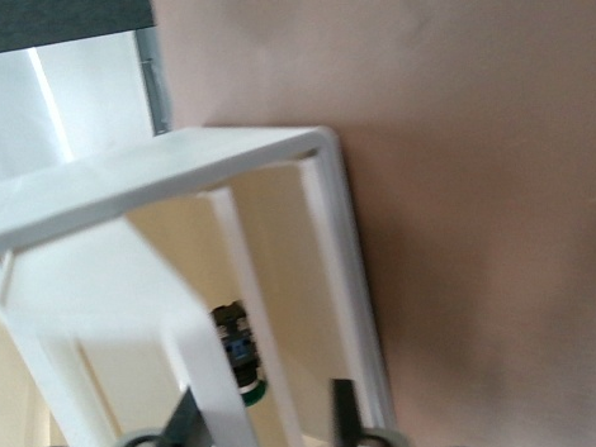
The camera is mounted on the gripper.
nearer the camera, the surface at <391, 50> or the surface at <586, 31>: The surface at <586, 31>
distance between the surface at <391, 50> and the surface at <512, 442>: 0.233m
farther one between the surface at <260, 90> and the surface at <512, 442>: The surface at <260, 90>
